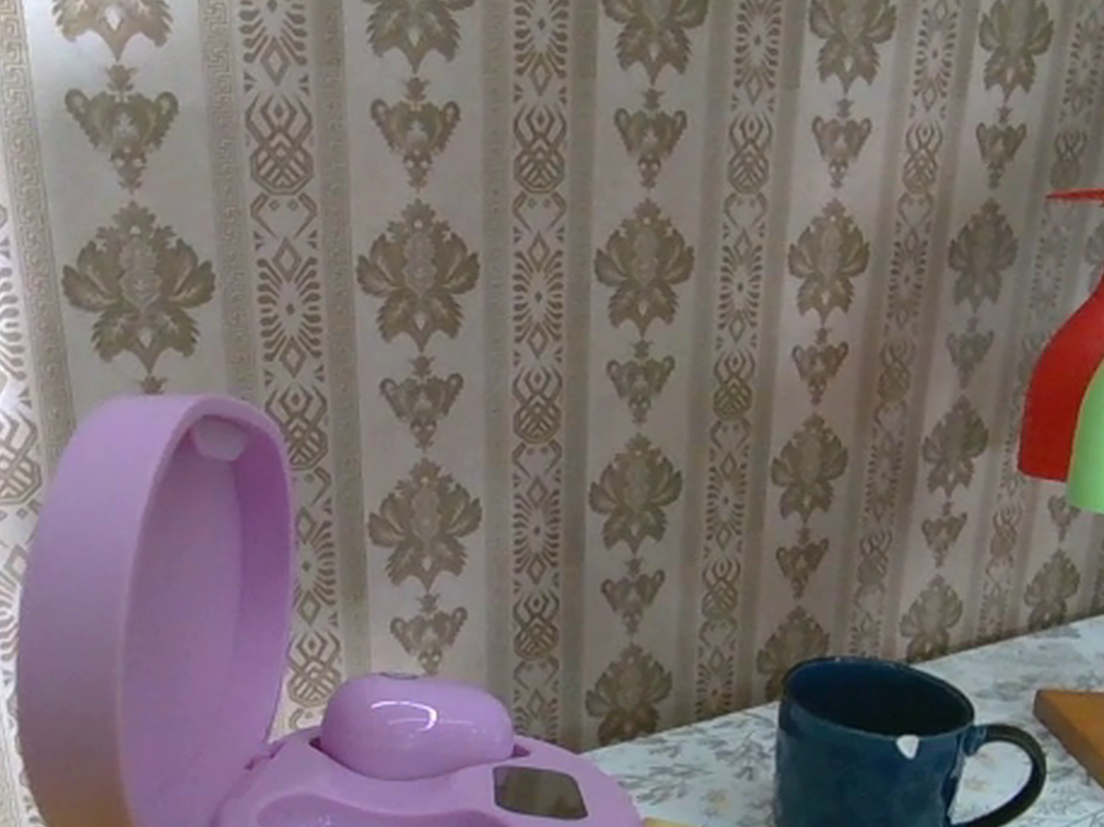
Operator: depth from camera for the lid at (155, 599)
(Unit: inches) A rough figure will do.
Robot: It's about 3 in away.
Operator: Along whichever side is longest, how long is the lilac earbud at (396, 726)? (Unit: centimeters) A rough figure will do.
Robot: Around 2 cm long.
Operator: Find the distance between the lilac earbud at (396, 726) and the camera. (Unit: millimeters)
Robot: Around 92 mm.
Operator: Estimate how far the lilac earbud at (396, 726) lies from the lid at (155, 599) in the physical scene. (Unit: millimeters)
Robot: Somewhere around 26 mm.
